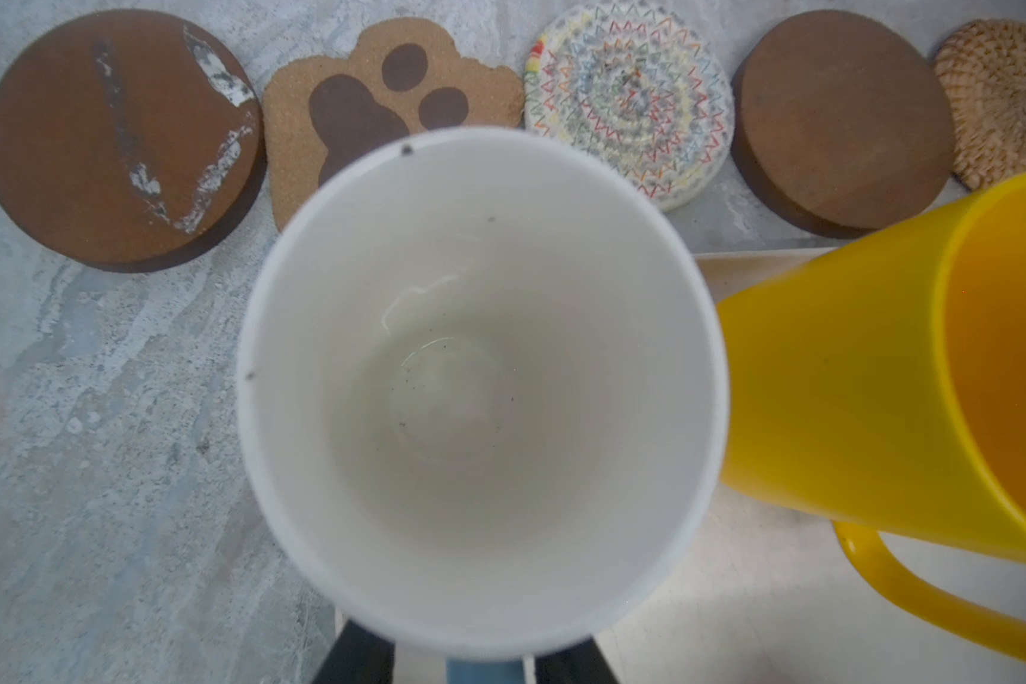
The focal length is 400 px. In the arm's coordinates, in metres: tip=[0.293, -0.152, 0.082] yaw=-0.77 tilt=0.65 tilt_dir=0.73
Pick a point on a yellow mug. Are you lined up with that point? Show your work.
Yellow mug: pixel (885, 345)
Spot straight below the gripper: (444, 528)
Error right in the picture ≈ 0.094 m
Error up in the picture ≈ 0.051 m
Picture right, in the arm's axes = (cos(yaw), sin(yaw)) = (cos(-0.77), sin(-0.77)) = (0.718, -0.696)
Picture up, in the arm's axes = (-sin(yaw), cos(yaw)) = (0.696, 0.718)
Move = error right × picture right + error up × picture up = 0.094 × (0.718, -0.696) + 0.051 × (0.696, 0.718) = (0.103, -0.029) m
Goal = tip + move = (0.293, -0.152) + (0.103, -0.029) = (0.396, -0.181) m
Length of the move = √(0.103² + (-0.029)²) = 0.107 m
Lined up (within 0.02 m)? 0.107 ≥ 0.02, so no
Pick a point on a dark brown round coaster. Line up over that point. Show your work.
Dark brown round coaster: pixel (126, 133)
Spot straight below the gripper: (444, 528)
Error right in the picture ≈ -0.133 m
Error up in the picture ≈ 0.151 m
Picture right, in the arm's axes = (cos(yaw), sin(yaw)) = (cos(-0.77), sin(-0.77)) = (0.718, -0.696)
Picture up, in the arm's axes = (-sin(yaw), cos(yaw)) = (0.696, 0.718)
Move = error right × picture right + error up × picture up = -0.133 × (0.718, -0.696) + 0.151 × (0.696, 0.718) = (0.010, 0.201) m
Goal = tip + move = (0.293, -0.152) + (0.010, 0.201) = (0.303, 0.049) m
Length of the move = √(0.010² + 0.201²) = 0.201 m
Lined up before the move (within 0.02 m)? 0.201 ≥ 0.02, so no
